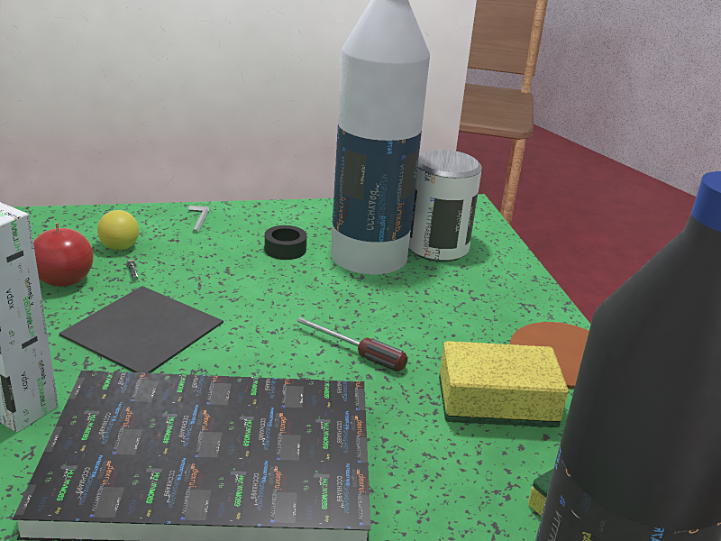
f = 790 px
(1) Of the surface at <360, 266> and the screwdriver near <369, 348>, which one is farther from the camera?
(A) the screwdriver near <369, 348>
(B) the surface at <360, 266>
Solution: B
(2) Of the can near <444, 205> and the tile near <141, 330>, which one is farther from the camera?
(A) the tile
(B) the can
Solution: B
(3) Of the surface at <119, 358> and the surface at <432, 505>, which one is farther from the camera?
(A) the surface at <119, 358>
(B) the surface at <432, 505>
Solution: A
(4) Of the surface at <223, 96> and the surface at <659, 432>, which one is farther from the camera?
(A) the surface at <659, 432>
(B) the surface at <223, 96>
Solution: B
